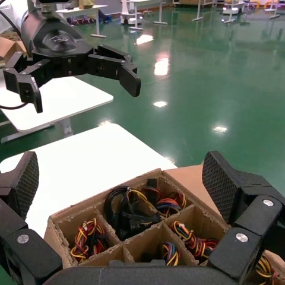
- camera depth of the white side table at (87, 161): 103cm
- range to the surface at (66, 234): 46cm
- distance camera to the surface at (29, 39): 34cm
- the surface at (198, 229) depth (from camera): 50cm
